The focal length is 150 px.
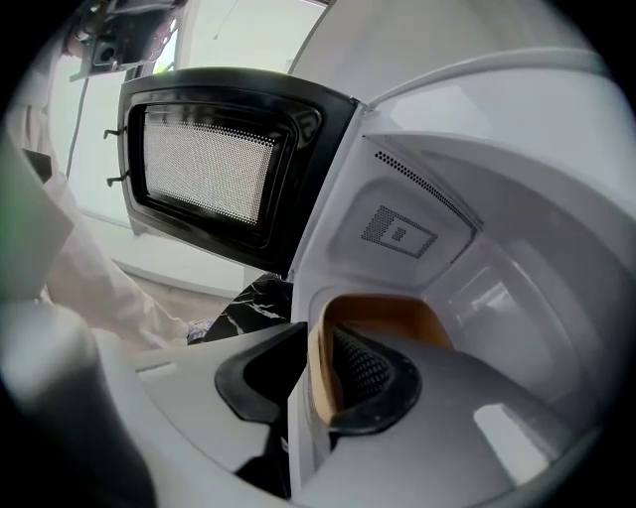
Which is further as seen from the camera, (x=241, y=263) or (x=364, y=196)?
(x=241, y=263)

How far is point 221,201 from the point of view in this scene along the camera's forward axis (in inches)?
6.96

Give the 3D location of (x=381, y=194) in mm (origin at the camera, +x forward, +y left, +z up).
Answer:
(164, -73, 66)

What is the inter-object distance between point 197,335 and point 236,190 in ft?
2.62

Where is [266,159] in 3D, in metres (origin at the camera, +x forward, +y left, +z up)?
(0.143, 0.056, 0.099)

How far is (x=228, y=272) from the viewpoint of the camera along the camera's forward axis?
0.86 m

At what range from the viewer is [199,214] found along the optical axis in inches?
7.32

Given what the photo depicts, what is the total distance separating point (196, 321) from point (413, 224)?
97.9 centimetres

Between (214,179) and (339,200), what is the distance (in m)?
0.16

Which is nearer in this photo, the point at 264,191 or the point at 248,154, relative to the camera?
the point at 248,154

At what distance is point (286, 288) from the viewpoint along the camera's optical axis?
229 mm

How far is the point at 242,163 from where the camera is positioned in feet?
0.48

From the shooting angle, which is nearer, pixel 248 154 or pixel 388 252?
pixel 248 154

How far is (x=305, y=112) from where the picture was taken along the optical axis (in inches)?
4.20

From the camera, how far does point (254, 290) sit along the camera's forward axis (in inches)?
8.35

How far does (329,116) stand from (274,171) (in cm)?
7.8

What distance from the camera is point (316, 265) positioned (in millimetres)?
223
